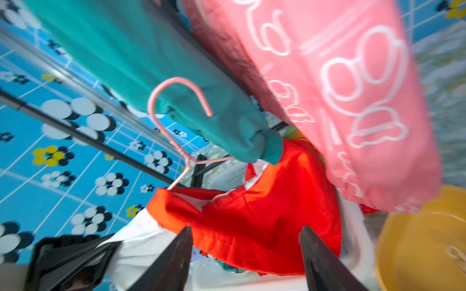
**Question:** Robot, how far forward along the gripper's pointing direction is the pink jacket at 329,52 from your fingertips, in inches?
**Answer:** About 1.5 in

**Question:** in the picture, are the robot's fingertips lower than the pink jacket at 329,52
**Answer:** Yes

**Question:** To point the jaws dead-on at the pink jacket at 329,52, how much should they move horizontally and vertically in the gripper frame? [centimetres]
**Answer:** 4.7 cm to the right, 8.9 cm up

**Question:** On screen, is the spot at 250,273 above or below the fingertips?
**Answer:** Below

